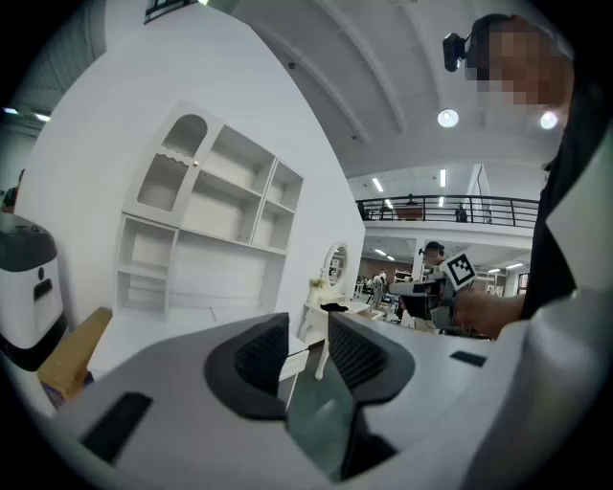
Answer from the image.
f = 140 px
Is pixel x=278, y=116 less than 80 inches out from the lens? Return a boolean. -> True
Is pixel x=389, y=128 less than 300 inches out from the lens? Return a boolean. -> True
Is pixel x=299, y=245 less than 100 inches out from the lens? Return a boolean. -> True
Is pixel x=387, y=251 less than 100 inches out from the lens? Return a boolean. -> False
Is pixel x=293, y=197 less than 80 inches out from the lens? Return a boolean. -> True
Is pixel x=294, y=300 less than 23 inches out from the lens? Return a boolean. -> False
